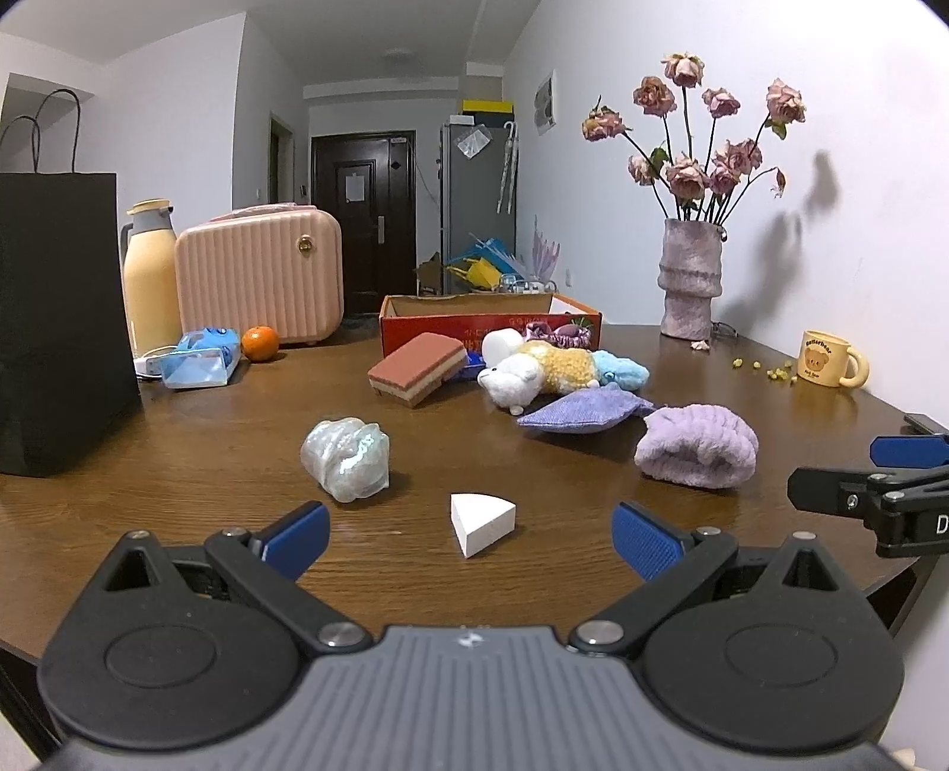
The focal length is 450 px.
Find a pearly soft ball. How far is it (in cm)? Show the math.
Position in the image: (347, 457)
Opposite edges: (344, 417), (344, 503)
Apparent span = 503 − 417 = 86 px
Physical span ≈ 6.3 cm
Distance from the camera = focal length × physical span ÷ apparent span = 450 × 6.3 ÷ 86 = 33.0 cm
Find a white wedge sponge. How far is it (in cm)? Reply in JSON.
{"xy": [481, 522], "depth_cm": 26.3}
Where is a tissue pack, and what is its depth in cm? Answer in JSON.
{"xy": [199, 359], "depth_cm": 53.0}
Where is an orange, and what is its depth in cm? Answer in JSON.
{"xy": [260, 343], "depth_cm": 64.7}
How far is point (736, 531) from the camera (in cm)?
27.0
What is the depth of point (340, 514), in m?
0.299
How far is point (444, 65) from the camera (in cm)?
353.5
